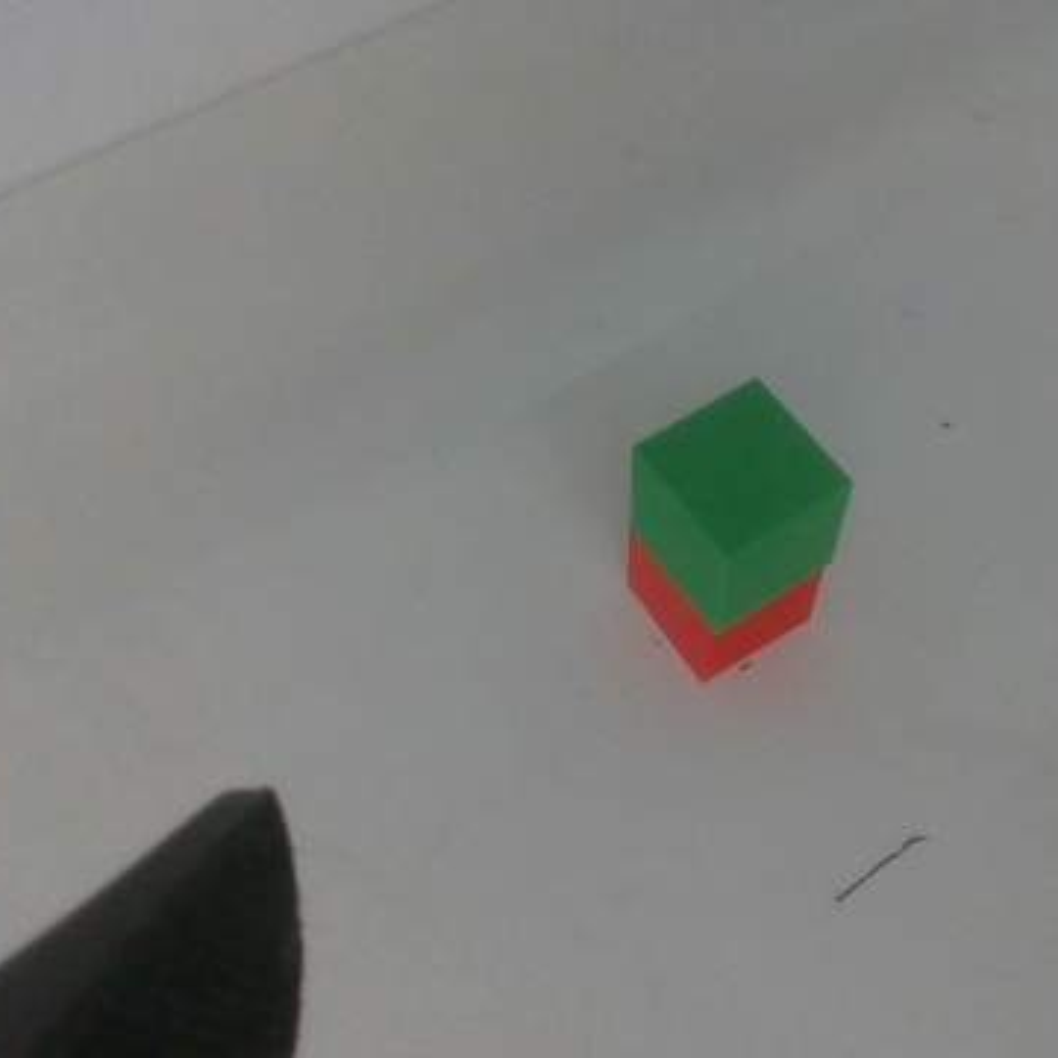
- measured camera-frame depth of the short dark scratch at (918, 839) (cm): 45.0
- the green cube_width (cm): 6.6
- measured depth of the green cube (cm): 40.4
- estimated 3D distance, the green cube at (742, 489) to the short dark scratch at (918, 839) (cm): 13.9
